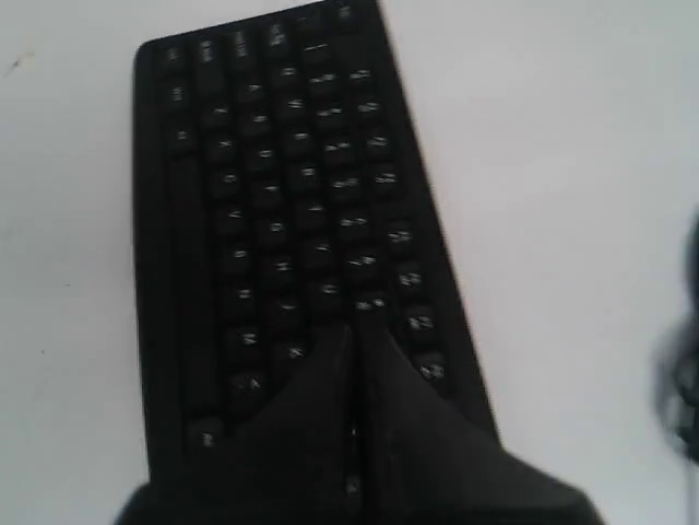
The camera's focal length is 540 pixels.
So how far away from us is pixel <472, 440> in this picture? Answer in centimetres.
7.1 centimetres
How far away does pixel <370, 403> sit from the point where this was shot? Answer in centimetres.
8.5 centimetres
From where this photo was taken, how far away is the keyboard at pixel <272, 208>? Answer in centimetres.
25.1 centimetres
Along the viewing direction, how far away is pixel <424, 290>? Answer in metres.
0.229 metres
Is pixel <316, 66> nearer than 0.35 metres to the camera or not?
yes
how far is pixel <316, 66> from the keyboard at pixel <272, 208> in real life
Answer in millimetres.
80 millimetres
